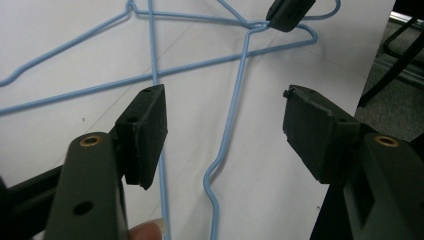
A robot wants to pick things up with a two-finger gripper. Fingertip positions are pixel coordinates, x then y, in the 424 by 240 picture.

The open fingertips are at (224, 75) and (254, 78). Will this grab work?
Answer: Yes

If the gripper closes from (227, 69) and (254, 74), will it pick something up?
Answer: Yes

